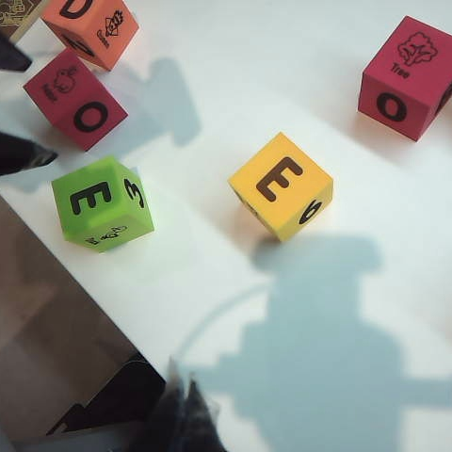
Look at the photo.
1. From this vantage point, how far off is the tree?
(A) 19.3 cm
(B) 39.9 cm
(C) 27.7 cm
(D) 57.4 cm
(C)
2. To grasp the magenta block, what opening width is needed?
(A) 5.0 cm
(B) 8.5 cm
(A)
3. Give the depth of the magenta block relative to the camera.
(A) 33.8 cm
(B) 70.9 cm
(A)
